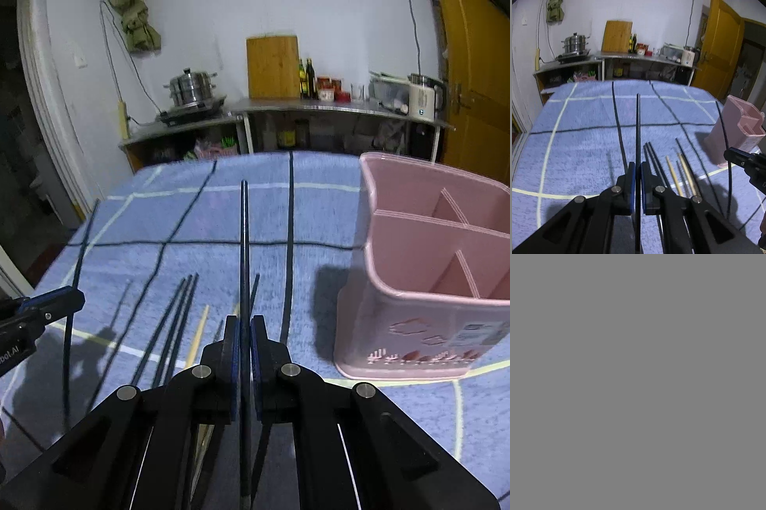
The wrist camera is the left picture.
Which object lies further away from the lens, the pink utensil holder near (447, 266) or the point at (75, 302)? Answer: point at (75, 302)
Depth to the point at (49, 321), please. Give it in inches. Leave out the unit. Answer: 5
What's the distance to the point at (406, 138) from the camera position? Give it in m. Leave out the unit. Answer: 1.21
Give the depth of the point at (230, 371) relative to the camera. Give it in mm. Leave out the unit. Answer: 77
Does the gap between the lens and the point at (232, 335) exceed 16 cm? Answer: No.
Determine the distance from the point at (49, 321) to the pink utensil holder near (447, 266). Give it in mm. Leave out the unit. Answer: 277
